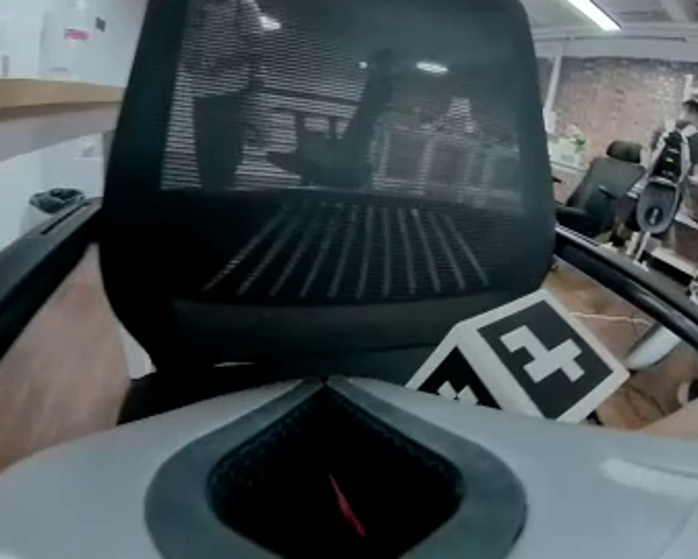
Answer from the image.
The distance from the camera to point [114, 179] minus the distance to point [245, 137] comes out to -4.6cm.
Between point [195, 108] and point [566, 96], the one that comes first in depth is point [195, 108].
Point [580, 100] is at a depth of 348.8cm.
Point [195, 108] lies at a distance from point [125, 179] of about 8.4cm.
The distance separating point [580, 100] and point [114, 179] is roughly 538.5cm.
